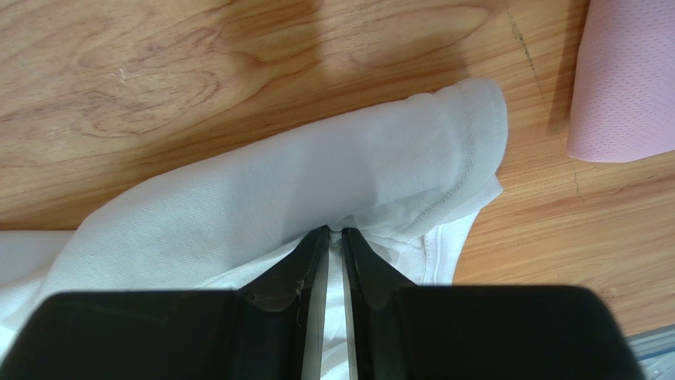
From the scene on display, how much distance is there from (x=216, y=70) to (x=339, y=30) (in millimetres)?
37

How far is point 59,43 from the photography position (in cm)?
8.6

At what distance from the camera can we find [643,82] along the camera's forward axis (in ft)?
0.335

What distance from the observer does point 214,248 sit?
5.02 inches

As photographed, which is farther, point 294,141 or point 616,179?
point 616,179

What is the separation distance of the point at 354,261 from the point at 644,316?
37.8cm

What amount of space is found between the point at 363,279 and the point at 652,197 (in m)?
0.200

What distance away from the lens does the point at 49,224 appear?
12.2 cm

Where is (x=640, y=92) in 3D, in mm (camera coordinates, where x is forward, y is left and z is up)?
(104, -95, 30)

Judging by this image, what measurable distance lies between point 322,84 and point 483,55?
54 millimetres

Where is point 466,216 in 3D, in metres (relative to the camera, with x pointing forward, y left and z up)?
(0.158, -0.062, -0.013)

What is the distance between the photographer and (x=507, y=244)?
0.626 feet

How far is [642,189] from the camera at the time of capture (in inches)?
7.10

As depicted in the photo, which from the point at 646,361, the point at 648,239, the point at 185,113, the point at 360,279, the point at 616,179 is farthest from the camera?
the point at 646,361

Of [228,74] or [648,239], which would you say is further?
[648,239]

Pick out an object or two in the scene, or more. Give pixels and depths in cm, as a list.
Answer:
- pink t-shirt [626, 79]: 10.3 cm

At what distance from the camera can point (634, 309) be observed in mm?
301

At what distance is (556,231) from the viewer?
191mm
